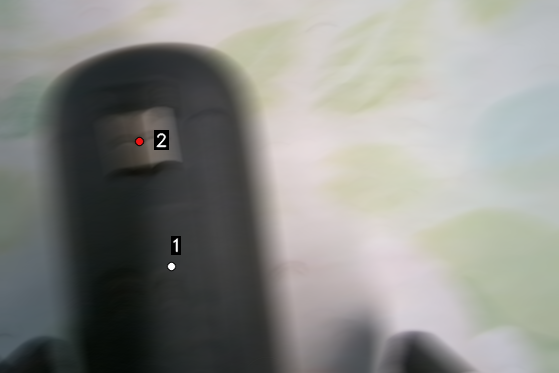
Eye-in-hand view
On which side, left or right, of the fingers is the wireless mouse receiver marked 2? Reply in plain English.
To bring the tool in line with the wireless mouse receiver marked 2, nudge it left.
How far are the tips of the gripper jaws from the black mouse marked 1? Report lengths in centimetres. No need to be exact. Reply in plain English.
The black mouse marked 1 sits 3 cm from the gripper's fingertips.
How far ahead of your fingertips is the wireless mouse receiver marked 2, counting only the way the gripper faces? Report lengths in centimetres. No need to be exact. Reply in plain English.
For the fingertips to be even with the wireless mouse receiver marked 2, the arm must advance 1 cm.
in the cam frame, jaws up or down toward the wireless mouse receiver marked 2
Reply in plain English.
Seen from the hand camera, aiming at the wireless mouse receiver marked 2 calls for a shift up.
